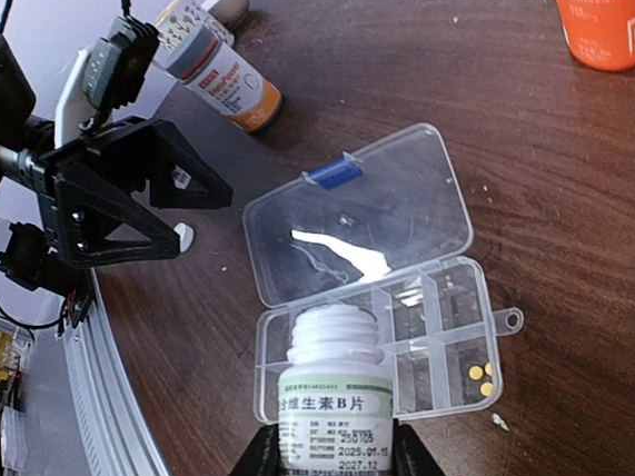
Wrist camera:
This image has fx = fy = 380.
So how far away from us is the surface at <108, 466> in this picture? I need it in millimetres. 286
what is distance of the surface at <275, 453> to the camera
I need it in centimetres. 8.0
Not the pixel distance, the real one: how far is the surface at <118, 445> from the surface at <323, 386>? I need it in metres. 0.332
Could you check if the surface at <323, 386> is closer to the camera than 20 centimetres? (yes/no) Yes.
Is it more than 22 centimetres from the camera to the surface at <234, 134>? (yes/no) Yes.
